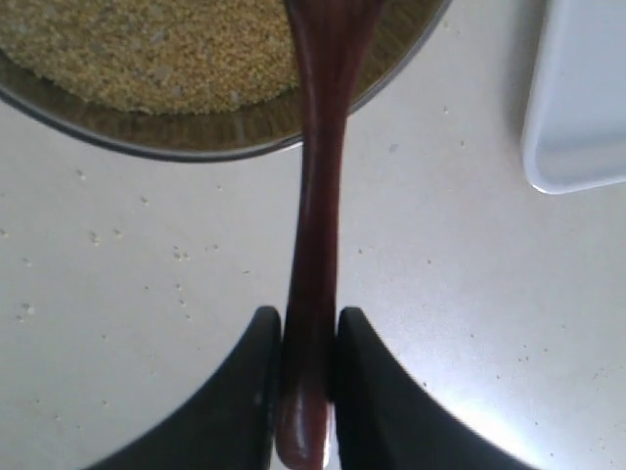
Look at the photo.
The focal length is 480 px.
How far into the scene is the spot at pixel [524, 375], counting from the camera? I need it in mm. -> 358 mm
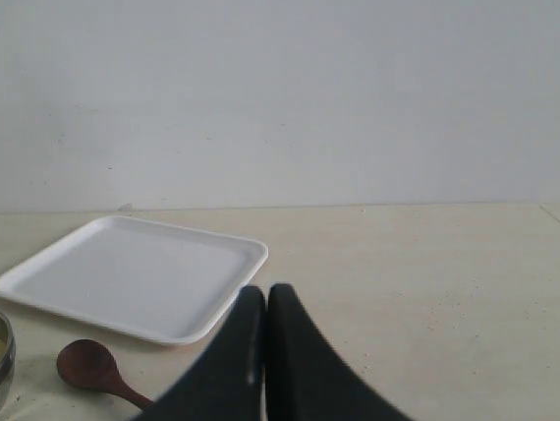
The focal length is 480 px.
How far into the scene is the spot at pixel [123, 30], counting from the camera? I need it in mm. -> 592 mm
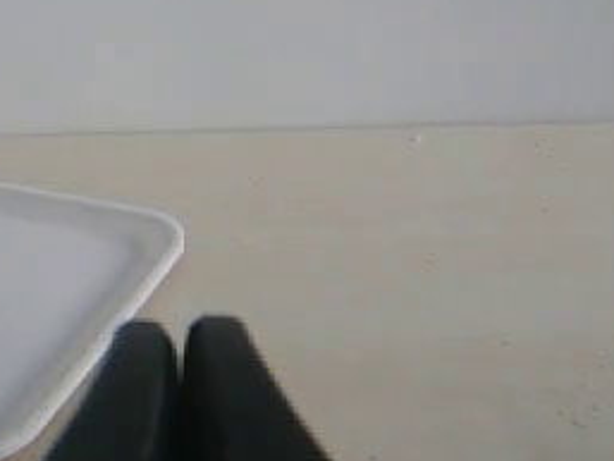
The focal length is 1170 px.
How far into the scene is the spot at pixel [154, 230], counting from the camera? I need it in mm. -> 587 mm
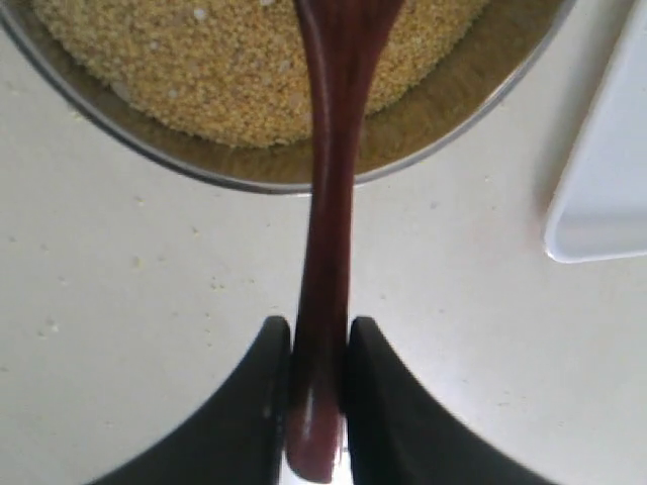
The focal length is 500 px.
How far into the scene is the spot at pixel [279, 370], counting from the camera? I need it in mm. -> 90 mm
